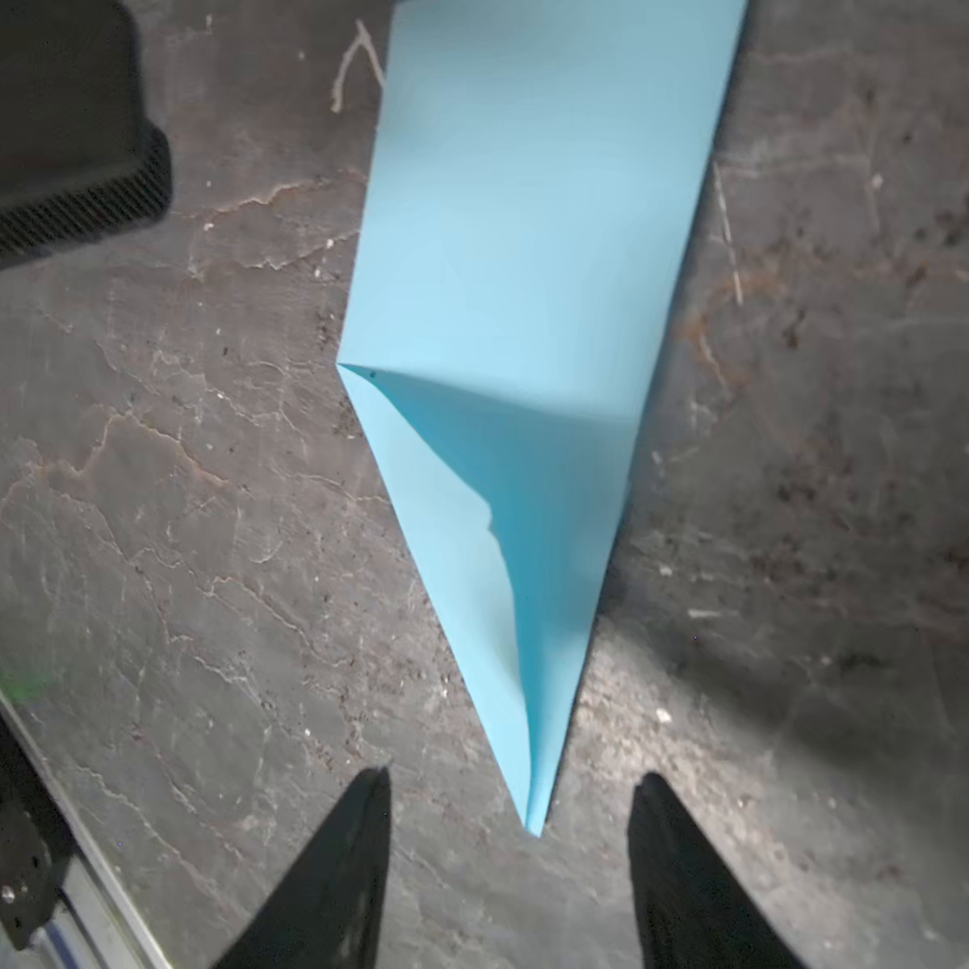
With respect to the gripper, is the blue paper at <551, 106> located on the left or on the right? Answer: right
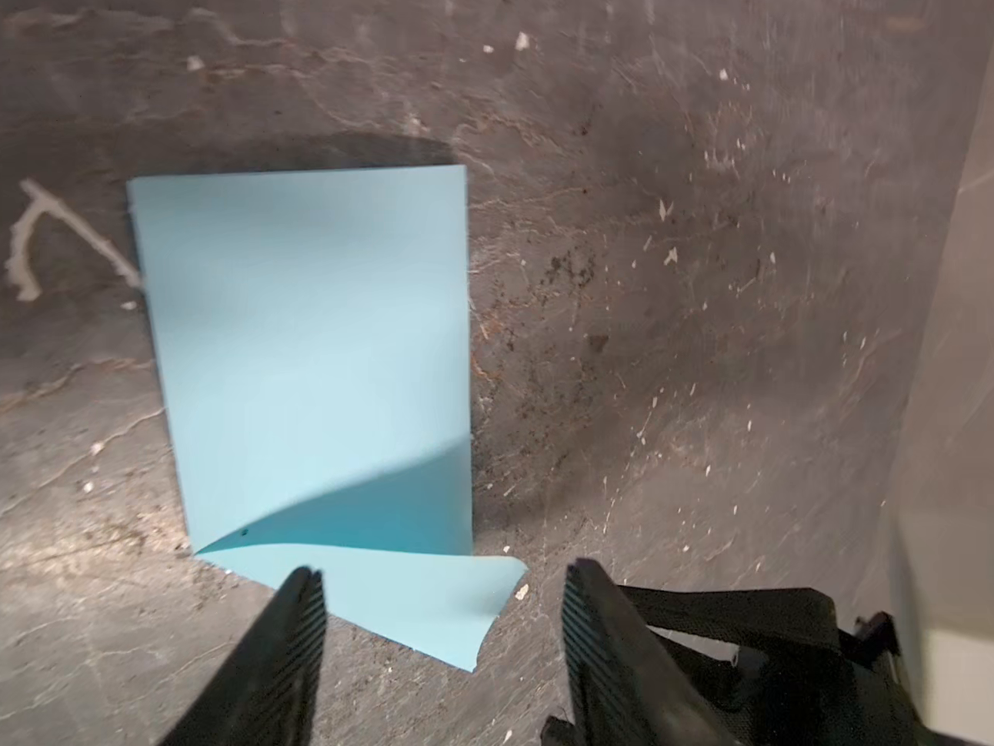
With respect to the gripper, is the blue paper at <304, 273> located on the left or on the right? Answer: left
